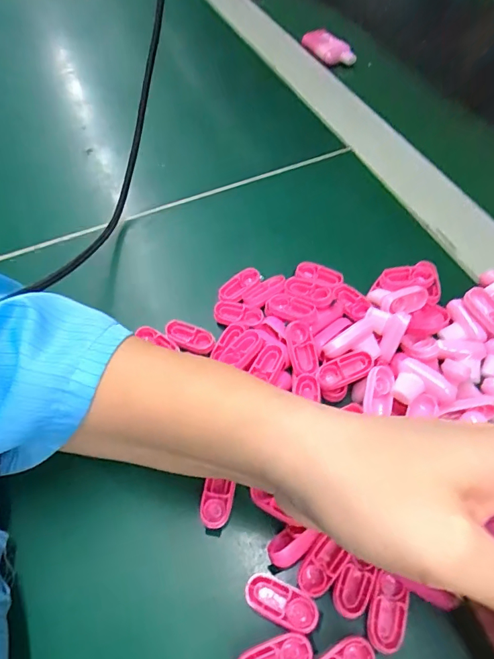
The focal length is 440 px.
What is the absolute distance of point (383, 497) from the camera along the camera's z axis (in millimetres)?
130

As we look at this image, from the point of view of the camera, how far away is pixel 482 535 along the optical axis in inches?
4.89

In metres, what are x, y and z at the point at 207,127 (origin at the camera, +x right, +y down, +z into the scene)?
(-0.051, -0.263, 0.568)

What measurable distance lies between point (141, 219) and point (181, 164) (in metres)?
0.255

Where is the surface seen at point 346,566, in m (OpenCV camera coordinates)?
(0.047, 0.111, 0.203)

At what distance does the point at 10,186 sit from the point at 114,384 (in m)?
1.152

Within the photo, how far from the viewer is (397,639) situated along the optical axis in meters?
0.189

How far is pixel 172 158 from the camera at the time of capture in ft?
1.876

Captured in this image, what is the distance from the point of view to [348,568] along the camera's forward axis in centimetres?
20.3

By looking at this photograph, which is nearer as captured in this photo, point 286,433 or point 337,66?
point 286,433

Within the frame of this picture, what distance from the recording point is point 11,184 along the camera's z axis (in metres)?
1.100

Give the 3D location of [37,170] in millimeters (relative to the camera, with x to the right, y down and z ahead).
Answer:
(-519, -394, 1076)

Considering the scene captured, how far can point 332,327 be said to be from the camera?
0.919 feet

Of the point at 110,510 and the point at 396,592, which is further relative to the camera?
the point at 110,510

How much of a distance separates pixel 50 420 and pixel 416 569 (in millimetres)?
148

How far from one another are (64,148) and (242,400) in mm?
928

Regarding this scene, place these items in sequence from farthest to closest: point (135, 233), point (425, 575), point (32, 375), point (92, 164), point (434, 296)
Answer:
point (92, 164), point (135, 233), point (434, 296), point (32, 375), point (425, 575)

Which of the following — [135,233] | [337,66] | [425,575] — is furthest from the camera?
[337,66]

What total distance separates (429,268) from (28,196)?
118.4 cm

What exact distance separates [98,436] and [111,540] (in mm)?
89

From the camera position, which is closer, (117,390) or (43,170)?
(117,390)

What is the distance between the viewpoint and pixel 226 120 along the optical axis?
0.569 m

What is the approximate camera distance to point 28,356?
18.3 centimetres
